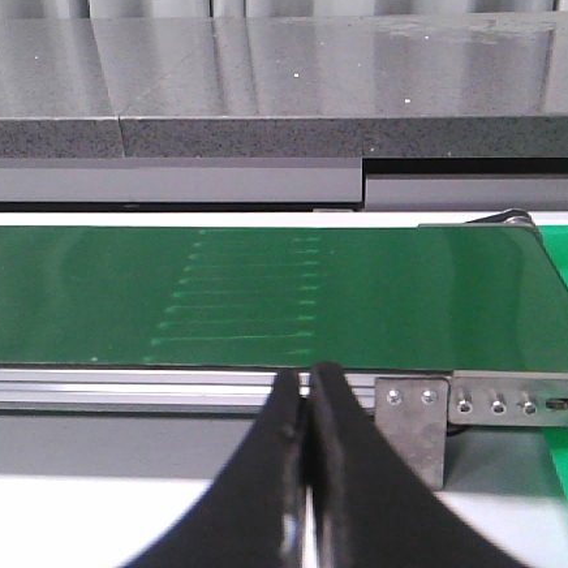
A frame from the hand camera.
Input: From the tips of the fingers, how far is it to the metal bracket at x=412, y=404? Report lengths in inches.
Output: 8 in
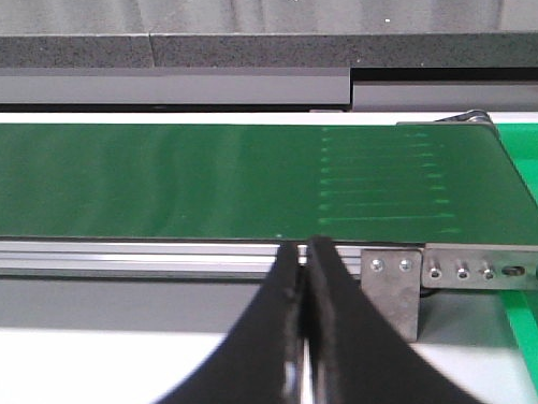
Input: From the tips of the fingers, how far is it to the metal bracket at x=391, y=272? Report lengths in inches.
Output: 8 in
